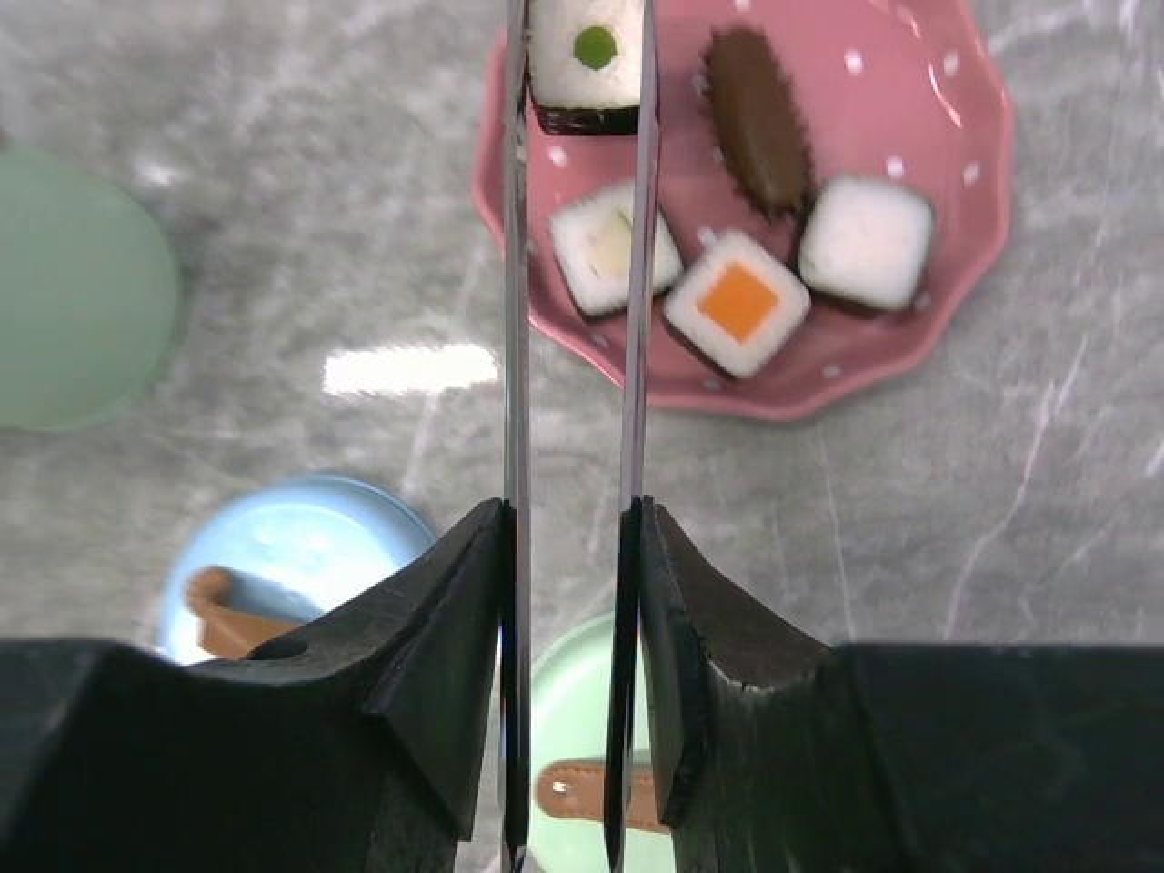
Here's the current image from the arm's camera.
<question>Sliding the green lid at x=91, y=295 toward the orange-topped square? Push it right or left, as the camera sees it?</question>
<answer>Right</answer>
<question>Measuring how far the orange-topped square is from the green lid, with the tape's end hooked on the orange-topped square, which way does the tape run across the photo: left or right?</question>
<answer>Left</answer>
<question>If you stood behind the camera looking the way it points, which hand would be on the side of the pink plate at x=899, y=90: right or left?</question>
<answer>Right</answer>
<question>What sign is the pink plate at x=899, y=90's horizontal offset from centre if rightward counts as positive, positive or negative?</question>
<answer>Positive</answer>
